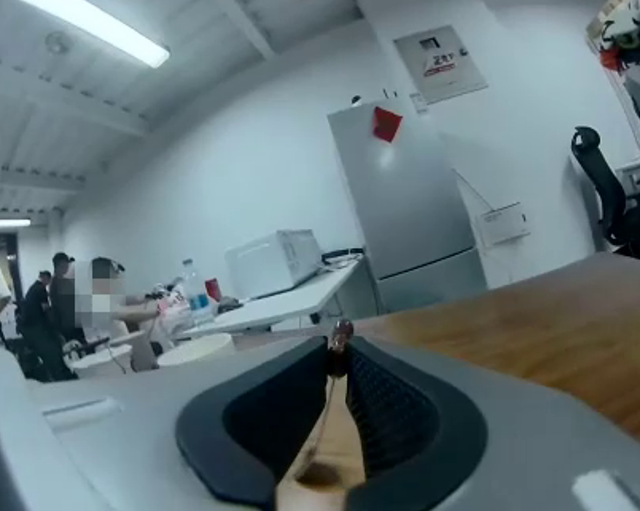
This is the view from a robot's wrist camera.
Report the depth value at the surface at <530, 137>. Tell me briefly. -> Roughly 1.063 m from the viewpoint.
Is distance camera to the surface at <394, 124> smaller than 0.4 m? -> Nope
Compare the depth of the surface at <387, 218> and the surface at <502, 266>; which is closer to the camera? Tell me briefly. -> Should be the surface at <387, 218>.
